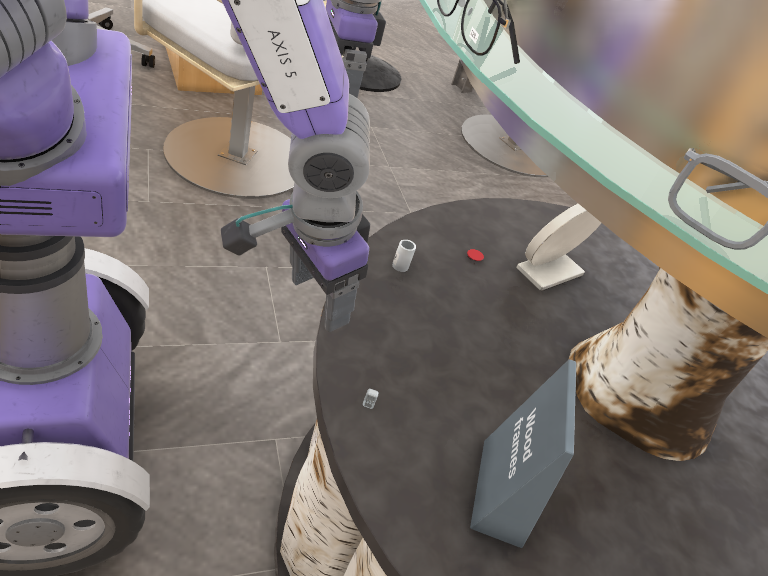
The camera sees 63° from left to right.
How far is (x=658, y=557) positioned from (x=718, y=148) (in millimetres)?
633

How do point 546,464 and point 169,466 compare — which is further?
point 169,466

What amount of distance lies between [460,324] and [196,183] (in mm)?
1344

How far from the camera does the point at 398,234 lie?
119.6cm

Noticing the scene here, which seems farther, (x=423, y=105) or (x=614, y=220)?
(x=423, y=105)

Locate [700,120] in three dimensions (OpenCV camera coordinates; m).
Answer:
(0.198, -0.105, 0.394)

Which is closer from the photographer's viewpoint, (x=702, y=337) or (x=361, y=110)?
(x=361, y=110)

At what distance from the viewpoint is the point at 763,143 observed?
14.64 inches

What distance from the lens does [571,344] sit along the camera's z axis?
42.86 inches

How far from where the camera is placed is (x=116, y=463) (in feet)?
3.335

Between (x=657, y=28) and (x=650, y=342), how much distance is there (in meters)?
0.587

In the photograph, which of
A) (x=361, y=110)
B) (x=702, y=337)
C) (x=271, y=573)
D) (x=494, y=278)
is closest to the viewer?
(x=361, y=110)

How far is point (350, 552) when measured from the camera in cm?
107.9

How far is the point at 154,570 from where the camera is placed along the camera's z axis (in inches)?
47.41

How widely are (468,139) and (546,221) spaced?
1542 mm

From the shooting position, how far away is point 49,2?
1.842 ft

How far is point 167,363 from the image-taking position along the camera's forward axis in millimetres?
1557

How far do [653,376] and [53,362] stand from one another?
36.81 inches

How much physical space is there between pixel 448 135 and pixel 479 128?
19.4cm

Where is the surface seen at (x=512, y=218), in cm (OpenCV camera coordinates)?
(27.4, -14.8, 133.9)

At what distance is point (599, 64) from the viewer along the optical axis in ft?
1.454

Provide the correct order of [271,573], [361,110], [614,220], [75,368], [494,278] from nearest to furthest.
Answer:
[614,220] → [361,110] → [75,368] → [494,278] → [271,573]

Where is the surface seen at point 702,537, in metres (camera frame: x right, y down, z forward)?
(0.437, 0.342, 0.863)
